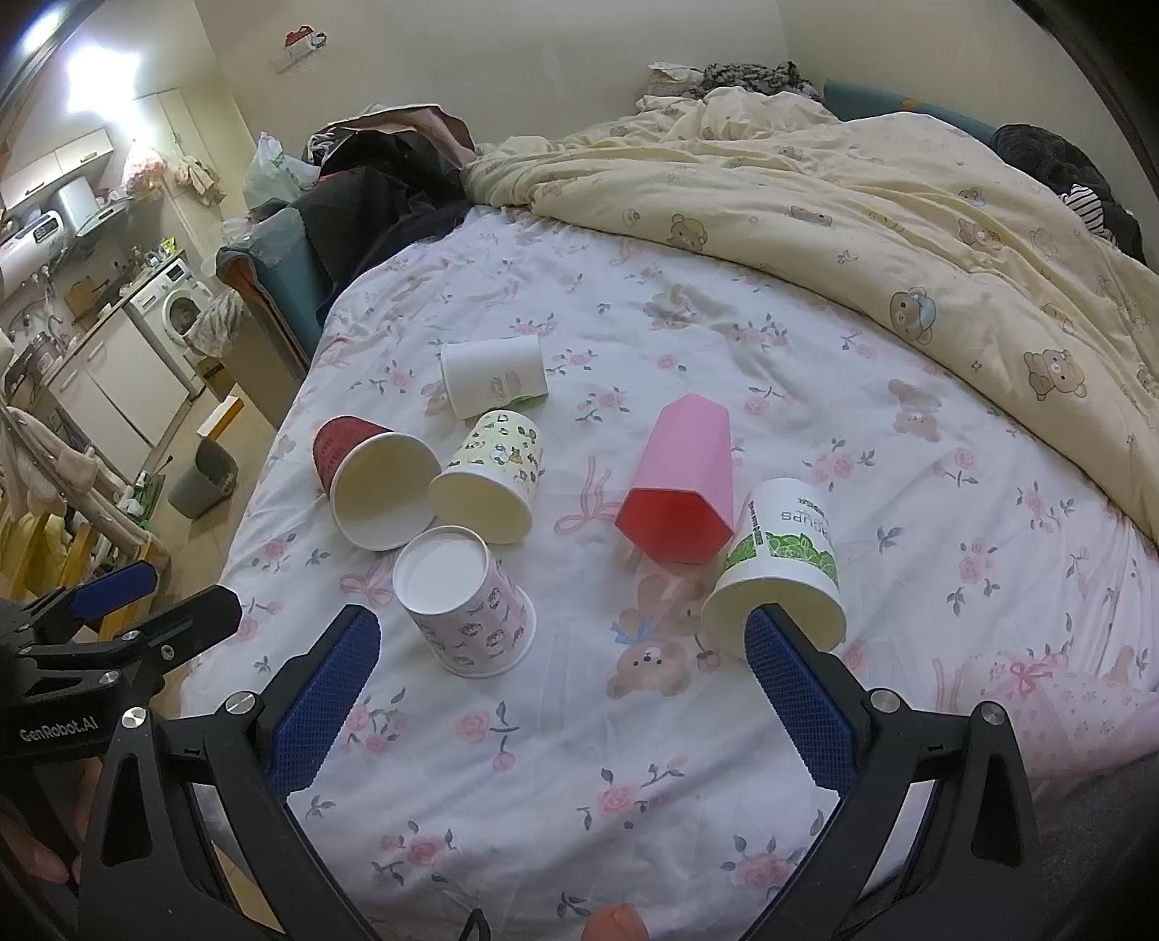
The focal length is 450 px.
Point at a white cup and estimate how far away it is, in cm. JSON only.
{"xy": [477, 619], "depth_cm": 21.1}
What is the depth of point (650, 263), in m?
0.50
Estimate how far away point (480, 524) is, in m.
0.29
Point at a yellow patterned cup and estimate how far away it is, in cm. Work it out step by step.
Location: (484, 491)
Endpoints: (446, 467), (537, 483)
Span in the image = sqrt((537 - 446)^2 + (483 - 467)^2) = 92 px
Real span: about 5.8 cm
Distance from the camera = focal length * real span / span in the image = 450 * 5.8 / 92 = 28.4 cm
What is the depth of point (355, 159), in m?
0.87
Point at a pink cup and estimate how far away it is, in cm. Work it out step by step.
Location: (678, 504)
Endpoints: (640, 462), (731, 500)
Span in the image = sqrt((731 - 640)^2 + (500 - 462)^2) = 99 px
Real span: about 5.5 cm
Distance from the camera = focal length * real span / span in the image = 450 * 5.5 / 99 = 25.0 cm
